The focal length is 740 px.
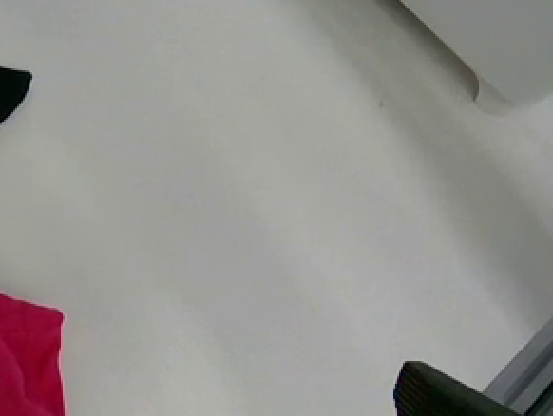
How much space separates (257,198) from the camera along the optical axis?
1.446ft

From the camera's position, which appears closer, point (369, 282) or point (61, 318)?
point (61, 318)

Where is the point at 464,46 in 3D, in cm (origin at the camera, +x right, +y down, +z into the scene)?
(13.1, -11.2, 55.5)

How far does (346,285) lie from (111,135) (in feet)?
0.532

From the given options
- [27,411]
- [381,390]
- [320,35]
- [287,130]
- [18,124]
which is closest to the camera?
[27,411]

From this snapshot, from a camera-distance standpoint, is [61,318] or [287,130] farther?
[287,130]

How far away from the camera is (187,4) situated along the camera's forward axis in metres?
0.484

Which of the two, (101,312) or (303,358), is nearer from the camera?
(101,312)

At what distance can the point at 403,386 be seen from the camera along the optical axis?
153 mm

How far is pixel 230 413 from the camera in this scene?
36.9 cm

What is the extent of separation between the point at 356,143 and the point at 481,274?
12.0 cm

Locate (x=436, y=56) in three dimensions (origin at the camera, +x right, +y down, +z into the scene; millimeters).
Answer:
(118, -112, 586)

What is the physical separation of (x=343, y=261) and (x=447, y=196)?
111 mm

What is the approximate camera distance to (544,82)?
21.48 inches

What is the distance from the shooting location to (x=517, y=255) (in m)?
0.531

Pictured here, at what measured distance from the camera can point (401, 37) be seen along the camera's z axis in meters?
0.577

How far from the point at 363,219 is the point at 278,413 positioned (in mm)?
146

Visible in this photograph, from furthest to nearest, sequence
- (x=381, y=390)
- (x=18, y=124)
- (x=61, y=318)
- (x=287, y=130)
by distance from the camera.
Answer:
(x=287, y=130) > (x=381, y=390) > (x=18, y=124) > (x=61, y=318)

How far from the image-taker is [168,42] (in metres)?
0.462

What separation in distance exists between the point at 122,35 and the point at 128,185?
10.2 cm

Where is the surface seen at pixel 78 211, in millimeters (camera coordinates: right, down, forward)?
(-103, 2, 378)

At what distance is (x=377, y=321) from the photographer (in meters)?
0.443

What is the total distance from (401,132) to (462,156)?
0.053 meters
